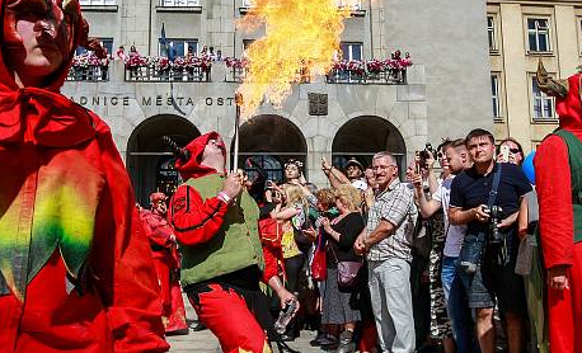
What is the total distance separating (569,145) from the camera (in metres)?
4.14

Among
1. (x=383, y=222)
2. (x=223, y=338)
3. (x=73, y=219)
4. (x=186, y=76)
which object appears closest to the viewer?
(x=73, y=219)

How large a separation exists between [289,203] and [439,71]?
17941 millimetres

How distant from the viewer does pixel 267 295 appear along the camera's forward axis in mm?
4392

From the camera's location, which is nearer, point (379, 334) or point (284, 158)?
point (379, 334)

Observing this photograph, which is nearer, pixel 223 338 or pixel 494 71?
pixel 223 338

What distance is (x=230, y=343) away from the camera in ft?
12.6

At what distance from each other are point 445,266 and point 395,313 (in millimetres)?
769

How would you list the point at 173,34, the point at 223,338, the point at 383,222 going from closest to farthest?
the point at 223,338, the point at 383,222, the point at 173,34

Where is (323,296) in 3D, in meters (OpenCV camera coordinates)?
(0.45, 1.68, 8.08)

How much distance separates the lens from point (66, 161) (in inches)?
73.8

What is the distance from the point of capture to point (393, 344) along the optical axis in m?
6.52

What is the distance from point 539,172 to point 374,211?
288cm

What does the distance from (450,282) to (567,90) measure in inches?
102

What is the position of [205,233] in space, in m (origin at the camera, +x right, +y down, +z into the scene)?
(-0.59, 0.39, 3.94)

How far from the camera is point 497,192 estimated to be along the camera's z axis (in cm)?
568

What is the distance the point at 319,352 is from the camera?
7.67 meters

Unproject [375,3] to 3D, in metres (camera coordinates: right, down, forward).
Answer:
(3.62, -7.43, 24.56)

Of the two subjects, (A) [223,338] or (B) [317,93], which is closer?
(A) [223,338]

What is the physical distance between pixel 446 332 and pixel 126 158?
1476 cm

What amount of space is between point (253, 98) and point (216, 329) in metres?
15.0

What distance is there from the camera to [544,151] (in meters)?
4.18

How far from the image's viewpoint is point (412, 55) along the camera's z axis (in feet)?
81.4
